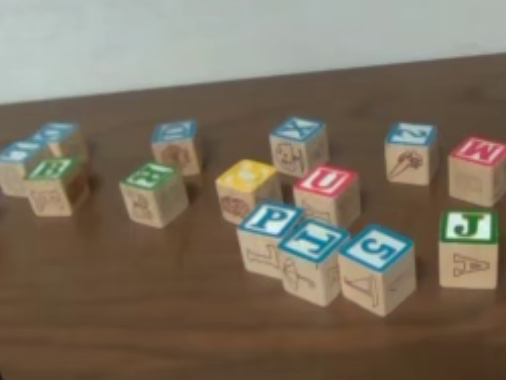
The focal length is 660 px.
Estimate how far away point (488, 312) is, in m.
0.33
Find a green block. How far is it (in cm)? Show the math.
Pixel: (468, 225)
Endpoints: (442, 227), (496, 227)
Apparent span = 496 - 442 = 54 px
Physical span ≈ 2.8 cm
Distance = focal length * physical span / apparent span = 660 * 2.8 / 54 = 34.2 cm
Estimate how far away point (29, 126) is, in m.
0.59
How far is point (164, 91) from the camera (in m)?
0.62
